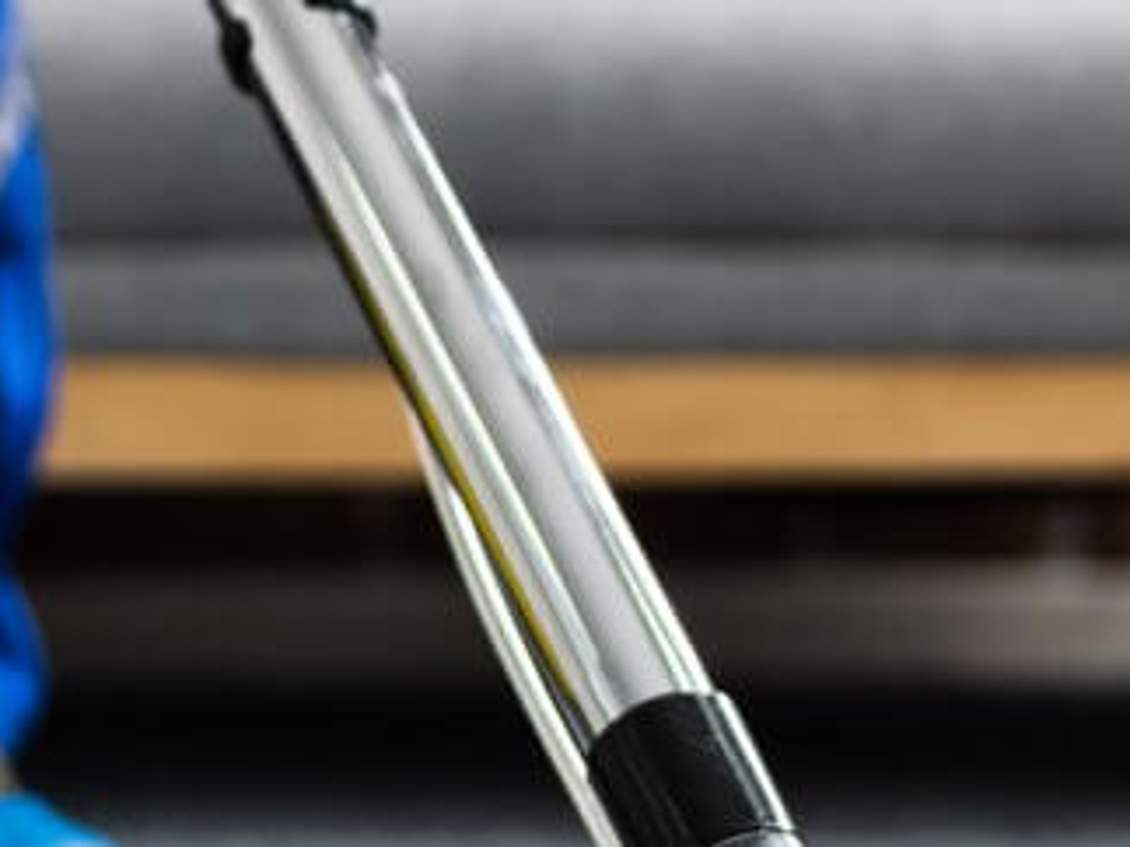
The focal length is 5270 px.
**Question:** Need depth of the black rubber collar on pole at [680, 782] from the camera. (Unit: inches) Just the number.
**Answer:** 51.6

